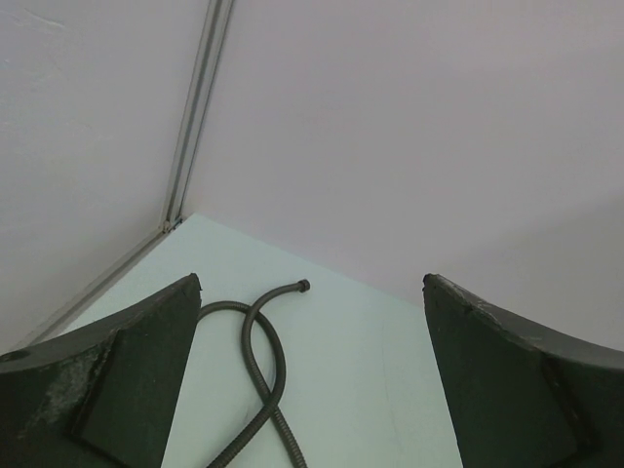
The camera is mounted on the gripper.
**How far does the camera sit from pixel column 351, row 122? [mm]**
It's roughly 655 mm from the lens.

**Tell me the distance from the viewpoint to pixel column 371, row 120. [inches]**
About 25.5 in.

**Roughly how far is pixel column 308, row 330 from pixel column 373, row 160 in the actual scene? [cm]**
About 31.5 cm, straight-line.

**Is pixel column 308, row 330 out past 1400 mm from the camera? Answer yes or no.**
No

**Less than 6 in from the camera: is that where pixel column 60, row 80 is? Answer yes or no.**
No

